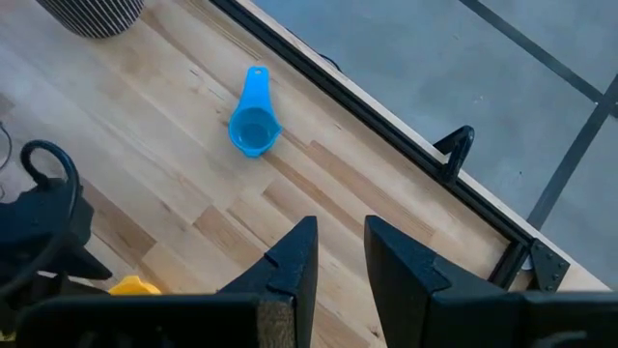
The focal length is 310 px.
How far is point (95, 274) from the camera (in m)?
0.34
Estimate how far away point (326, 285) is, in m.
0.43
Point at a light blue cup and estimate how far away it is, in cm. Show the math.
Location: (254, 129)
Opposite edges: (230, 118), (272, 107)
Size in the image = √((272 - 230)² + (118 - 107)²) = 43 px
Physical size ≈ 5.8 cm
Distance from the camera = focal length × physical size / size in the image = 310 × 5.8 / 43 = 41.8 cm
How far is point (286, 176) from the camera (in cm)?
45.3
